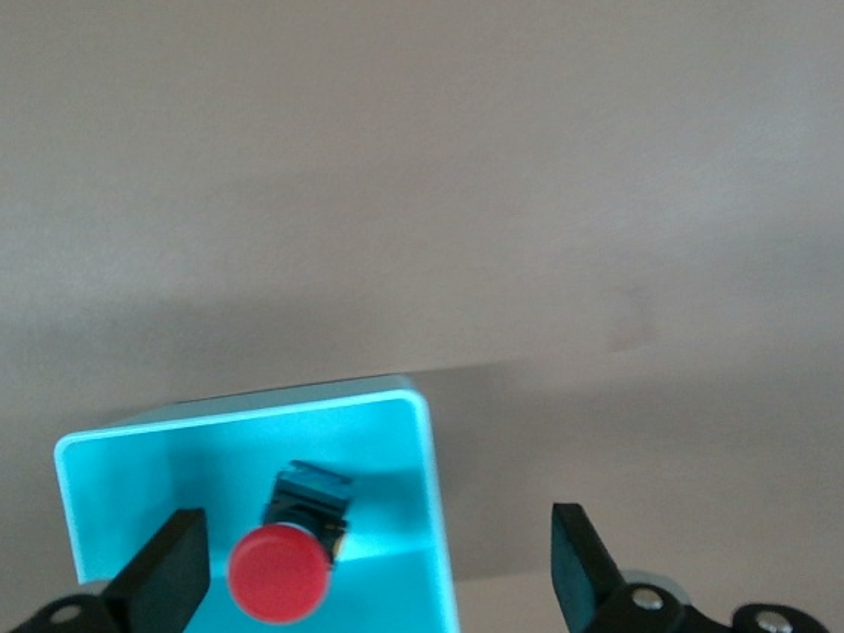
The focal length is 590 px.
Query: Planning a pinch grasp: is the red button at (280,570) narrower than the 0.6 in finger gap?
Options: Yes | No
Result: No
Query: At what distance from the camera does the red button at (280,570) appear?
Options: 8.3 in | 5.1 in
Result: 8.3 in
